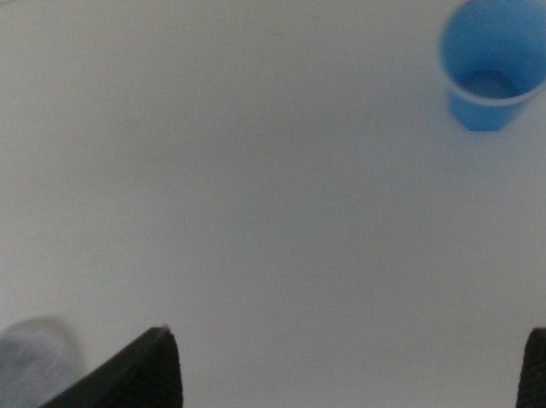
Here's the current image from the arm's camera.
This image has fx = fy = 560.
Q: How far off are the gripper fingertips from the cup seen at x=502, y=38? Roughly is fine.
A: Right now, the cup seen at x=502, y=38 is 29 cm from the gripper tips.
